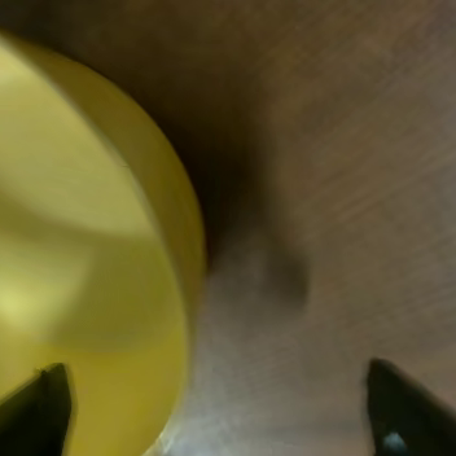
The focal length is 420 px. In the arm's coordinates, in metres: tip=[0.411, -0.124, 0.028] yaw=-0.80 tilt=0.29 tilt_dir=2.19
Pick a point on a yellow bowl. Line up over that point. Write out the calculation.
Yellow bowl: at (0, 237)
Going straight down, the gripper lands at: (243, 302)
Error right in the image ≈ -0.075 m
Error up in the image ≈ 0.017 m
Image right, in the arm's axes = (cos(yaw), sin(yaw)) = (cos(-0.80), sin(-0.80)) = (0.697, -0.717)
Image up, in the arm's axes = (-sin(yaw), cos(yaw)) = (0.717, 0.697)
Move = error right × image right + error up × image up = -0.075 × (0.697, -0.717) + 0.017 × (0.717, 0.697) = (-0.040, 0.066) m
Target = tip + move = (0.411, -0.124) + (-0.040, 0.066) = (0.371, -0.058) m
Length of the move = √((-0.040)² + 0.066²) = 0.077 m
Lined up before moving (within 0.02 m)? 0.077 ≥ 0.02, so no
